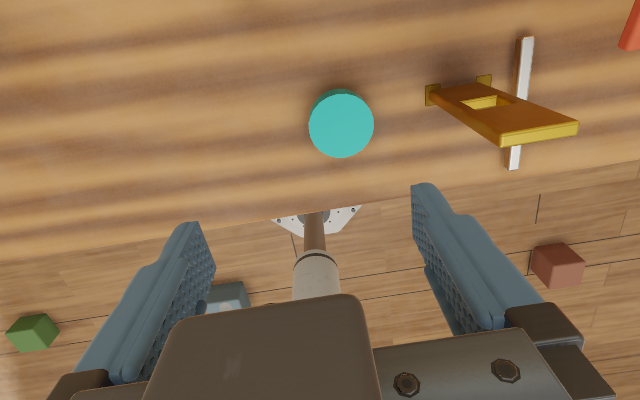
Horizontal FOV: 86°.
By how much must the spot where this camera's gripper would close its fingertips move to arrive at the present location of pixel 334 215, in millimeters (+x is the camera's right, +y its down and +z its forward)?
(58, 43, 1075)

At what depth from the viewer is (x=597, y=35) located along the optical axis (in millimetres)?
359

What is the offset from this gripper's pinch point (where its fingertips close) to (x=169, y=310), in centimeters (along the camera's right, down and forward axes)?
(-4.5, 2.4, -4.2)

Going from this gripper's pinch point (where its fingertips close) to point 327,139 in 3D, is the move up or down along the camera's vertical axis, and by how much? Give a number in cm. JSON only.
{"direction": "up", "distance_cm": 7.9}

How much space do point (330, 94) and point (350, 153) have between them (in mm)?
67

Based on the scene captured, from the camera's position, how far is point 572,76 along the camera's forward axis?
0.378 metres

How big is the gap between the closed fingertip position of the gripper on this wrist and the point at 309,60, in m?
0.258

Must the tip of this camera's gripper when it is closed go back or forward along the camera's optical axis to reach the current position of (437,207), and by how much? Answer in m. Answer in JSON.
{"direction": "back", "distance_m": 0.029}

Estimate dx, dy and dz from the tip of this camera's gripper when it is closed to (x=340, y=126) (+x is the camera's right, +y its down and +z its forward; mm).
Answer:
(27, -92, 209)

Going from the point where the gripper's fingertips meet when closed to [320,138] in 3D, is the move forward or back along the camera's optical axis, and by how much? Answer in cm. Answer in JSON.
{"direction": "forward", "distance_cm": 21.4}

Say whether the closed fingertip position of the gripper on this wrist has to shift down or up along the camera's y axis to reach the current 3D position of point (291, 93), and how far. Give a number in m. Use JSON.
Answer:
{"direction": "up", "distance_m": 0.130}

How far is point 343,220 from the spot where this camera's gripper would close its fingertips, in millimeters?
1168

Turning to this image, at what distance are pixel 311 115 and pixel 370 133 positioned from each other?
6.7cm

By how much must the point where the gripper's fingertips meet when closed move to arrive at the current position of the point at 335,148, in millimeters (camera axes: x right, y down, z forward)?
(22, -70, 220)

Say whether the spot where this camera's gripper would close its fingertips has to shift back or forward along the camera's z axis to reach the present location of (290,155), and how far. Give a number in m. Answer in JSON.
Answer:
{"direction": "forward", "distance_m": 0.252}

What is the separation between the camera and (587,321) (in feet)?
5.602

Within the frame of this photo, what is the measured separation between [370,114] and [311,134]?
6.6 cm

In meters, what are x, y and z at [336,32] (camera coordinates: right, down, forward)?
(0.017, -0.170, 0.348)

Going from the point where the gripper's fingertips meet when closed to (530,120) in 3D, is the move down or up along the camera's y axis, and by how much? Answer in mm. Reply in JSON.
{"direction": "up", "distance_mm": 71}

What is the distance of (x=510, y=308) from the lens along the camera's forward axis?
0.083 meters
